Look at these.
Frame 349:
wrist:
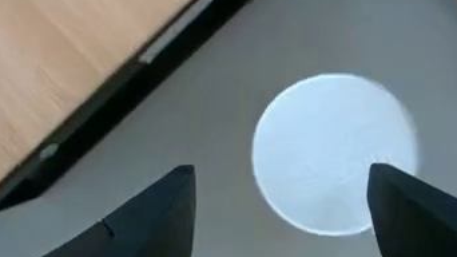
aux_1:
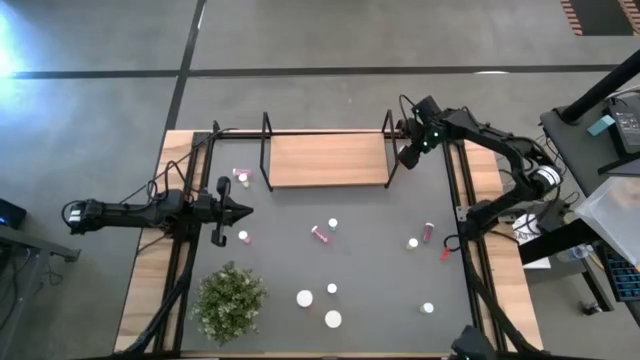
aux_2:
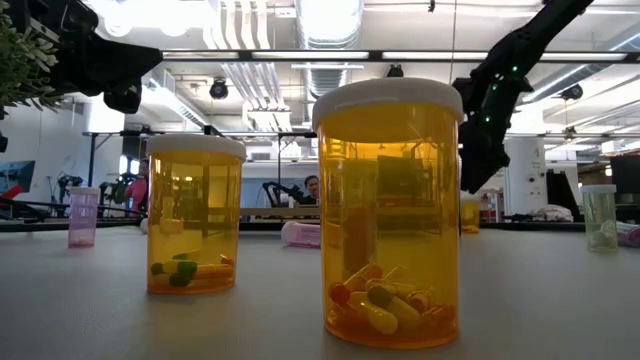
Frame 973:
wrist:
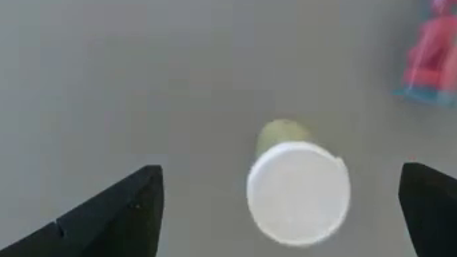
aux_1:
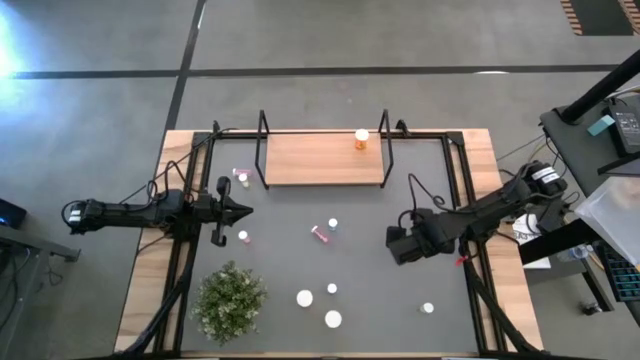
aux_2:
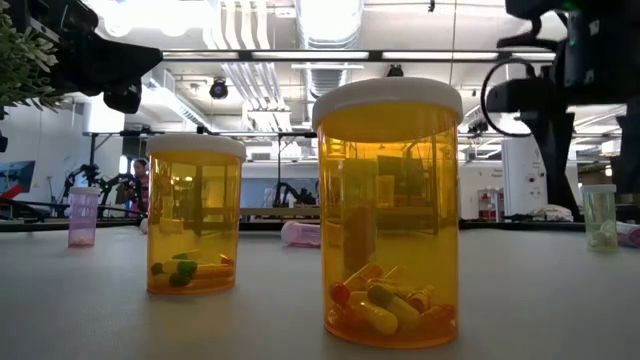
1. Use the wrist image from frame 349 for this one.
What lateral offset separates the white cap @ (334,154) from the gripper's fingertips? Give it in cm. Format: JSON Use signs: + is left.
{"left_cm": -2}
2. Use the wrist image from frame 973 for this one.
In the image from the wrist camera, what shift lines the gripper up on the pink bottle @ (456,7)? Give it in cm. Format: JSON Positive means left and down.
{"left_cm": -6, "down_cm": -4}
